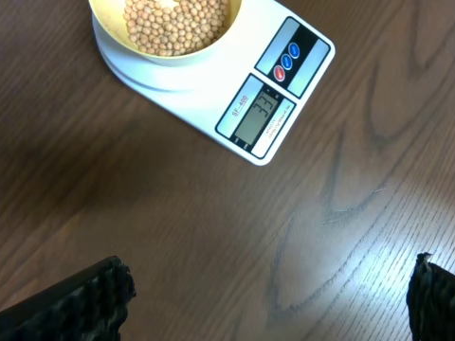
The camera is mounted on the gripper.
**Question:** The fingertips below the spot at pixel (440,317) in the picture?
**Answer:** No.

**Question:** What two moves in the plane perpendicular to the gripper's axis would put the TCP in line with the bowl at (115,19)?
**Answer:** Go 5.2 inches to the left and 2.9 inches up.

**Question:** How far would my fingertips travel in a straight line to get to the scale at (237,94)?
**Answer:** About 9.1 inches from the scale.

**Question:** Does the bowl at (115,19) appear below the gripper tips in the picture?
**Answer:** No.

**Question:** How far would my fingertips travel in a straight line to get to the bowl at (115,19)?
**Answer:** About 10.3 inches from the bowl.

